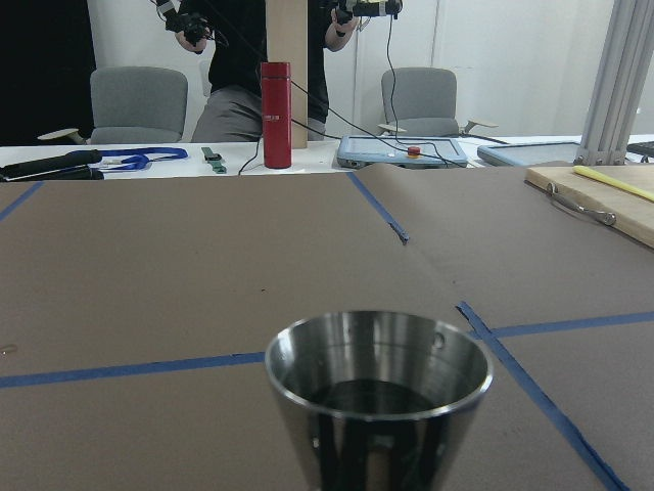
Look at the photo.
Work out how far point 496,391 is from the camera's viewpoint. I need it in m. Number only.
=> 0.272
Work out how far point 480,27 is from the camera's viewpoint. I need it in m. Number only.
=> 2.531
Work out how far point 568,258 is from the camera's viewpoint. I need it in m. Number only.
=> 0.436
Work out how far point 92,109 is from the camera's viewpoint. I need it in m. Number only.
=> 2.045
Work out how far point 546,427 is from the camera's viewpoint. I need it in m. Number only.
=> 0.248
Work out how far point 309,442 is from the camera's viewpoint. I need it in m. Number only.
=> 0.124
